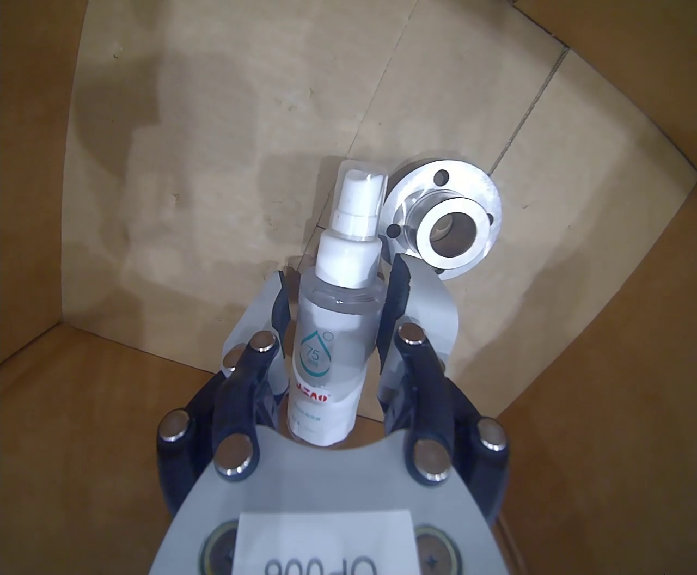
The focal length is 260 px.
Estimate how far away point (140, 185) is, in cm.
11.2
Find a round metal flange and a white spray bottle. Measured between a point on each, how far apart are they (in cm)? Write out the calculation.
Round metal flange: at (436, 192), depth ≈ 10.7 cm
White spray bottle: at (342, 292), depth ≈ 10.1 cm
Difference across the image ≈ 5.8 cm
Depth difference = 10.7 − 10.1 = 0.6 cm
Straight-line distance = √(difference across the image² + depth difference²) = √(5.8² + 0.6²) = 5.8 cm
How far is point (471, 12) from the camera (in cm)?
8.7
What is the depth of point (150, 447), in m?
0.110
